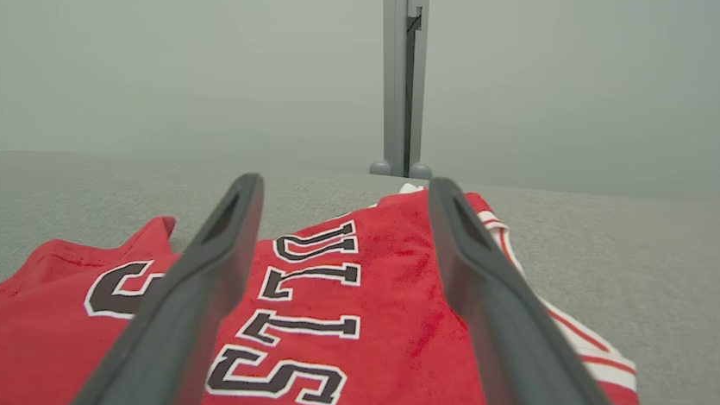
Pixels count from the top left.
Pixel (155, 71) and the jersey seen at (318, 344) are 704 mm apart.
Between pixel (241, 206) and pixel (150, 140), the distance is 852 mm.
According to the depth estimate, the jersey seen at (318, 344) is 233 mm from the camera.
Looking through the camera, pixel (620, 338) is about 251 mm away.
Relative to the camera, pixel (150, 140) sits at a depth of 835 mm.
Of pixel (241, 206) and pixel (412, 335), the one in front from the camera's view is pixel (241, 206).
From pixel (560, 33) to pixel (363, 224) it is 474 mm.
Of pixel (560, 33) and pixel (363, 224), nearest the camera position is pixel (363, 224).
